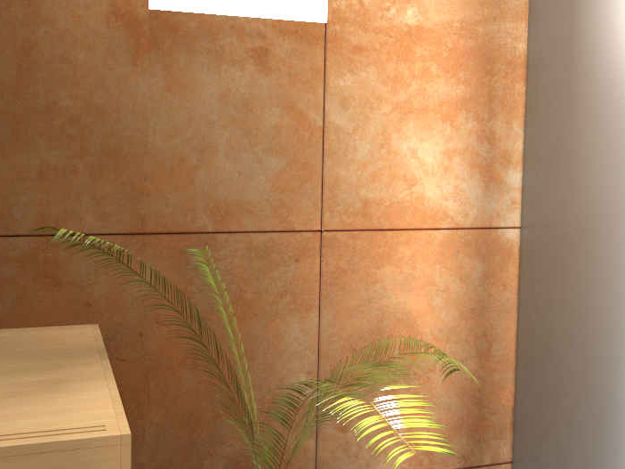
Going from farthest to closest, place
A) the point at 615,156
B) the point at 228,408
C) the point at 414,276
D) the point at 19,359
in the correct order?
the point at 414,276 → the point at 228,408 → the point at 615,156 → the point at 19,359

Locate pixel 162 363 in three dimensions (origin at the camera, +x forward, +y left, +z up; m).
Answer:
(2.62, 0.49, -0.42)

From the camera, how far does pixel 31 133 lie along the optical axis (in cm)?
241

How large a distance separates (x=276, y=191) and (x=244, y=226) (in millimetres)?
162

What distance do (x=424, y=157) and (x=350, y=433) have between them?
1.03m

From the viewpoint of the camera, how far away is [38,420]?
1.66m

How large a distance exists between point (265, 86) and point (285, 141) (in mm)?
195

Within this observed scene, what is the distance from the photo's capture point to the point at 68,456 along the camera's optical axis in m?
1.56

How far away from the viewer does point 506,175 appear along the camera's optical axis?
296 centimetres

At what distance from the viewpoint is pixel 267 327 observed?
8.92 feet

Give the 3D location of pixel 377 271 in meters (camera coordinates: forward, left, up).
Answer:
(2.83, -0.23, -0.13)

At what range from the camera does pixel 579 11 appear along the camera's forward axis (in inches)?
104

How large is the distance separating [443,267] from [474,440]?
2.26 ft

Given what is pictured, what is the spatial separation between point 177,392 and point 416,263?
95 cm

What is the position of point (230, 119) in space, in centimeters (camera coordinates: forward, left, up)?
(260, 27, 38)

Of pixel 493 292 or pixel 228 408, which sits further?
pixel 493 292

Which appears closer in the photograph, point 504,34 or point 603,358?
point 603,358

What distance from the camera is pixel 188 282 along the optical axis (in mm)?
2616

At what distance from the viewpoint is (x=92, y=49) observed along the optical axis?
7.99 ft

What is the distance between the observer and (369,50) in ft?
8.95

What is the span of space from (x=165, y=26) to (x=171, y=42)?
0.05m

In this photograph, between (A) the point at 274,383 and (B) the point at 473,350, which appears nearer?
(A) the point at 274,383

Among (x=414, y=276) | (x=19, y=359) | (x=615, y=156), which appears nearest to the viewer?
(x=19, y=359)
